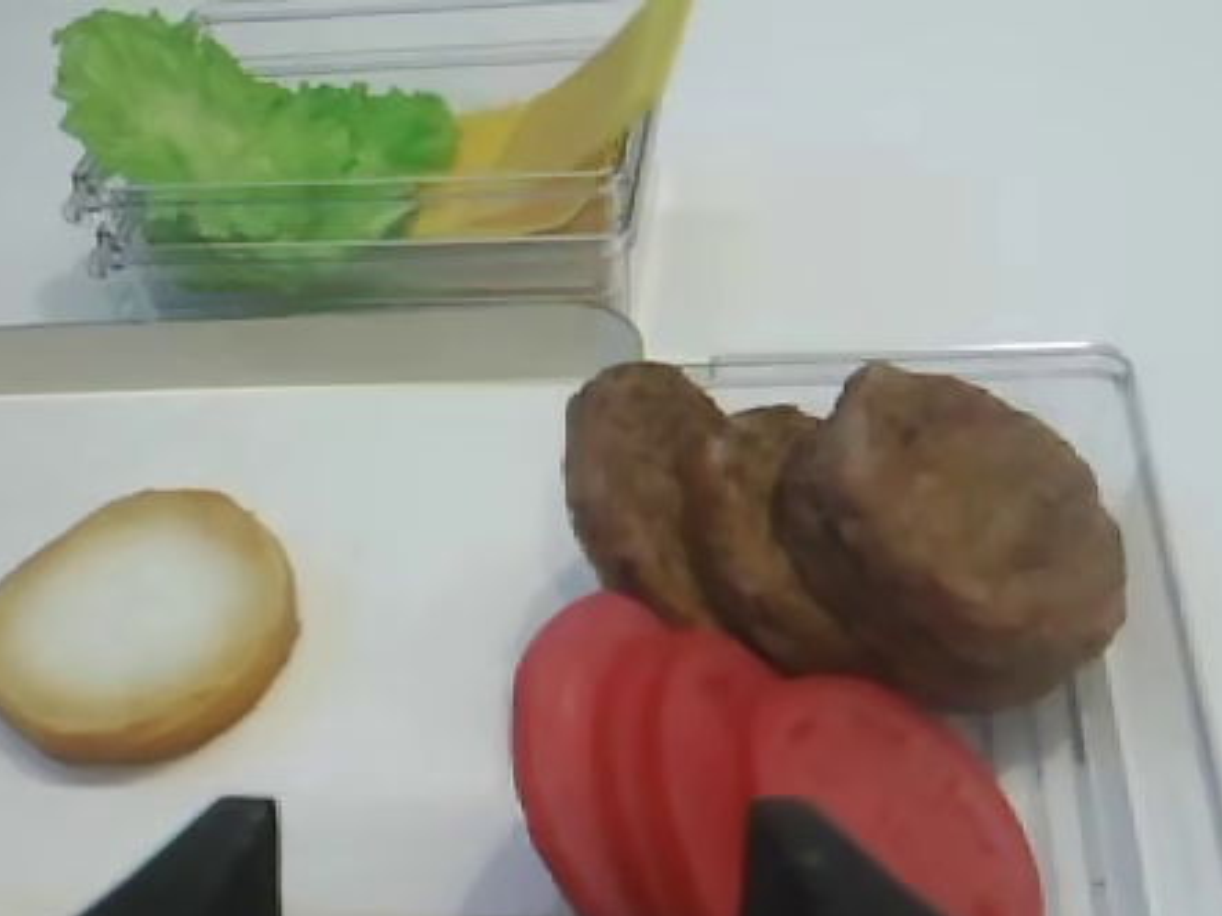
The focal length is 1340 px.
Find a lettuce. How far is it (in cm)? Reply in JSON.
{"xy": [166, 111], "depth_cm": 49.3}
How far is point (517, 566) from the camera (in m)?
0.42
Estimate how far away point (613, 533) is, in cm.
32.3
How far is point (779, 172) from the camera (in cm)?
53.4
